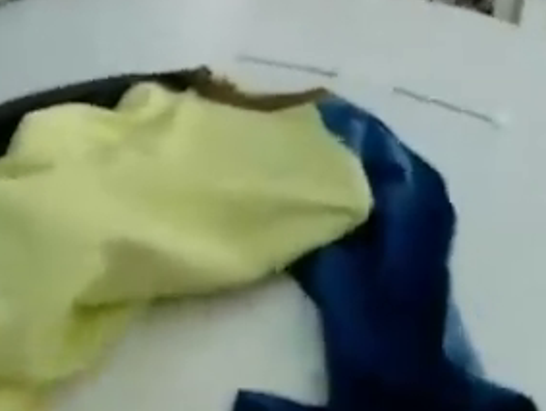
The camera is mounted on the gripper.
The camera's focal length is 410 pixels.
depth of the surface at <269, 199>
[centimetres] 20.7
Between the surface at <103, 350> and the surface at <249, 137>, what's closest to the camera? surface at <103, 350>
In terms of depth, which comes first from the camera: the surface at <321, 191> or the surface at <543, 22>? surface at <321, 191>
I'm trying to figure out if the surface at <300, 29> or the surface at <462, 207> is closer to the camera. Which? surface at <462, 207>
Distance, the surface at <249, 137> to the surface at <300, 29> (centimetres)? 31.6
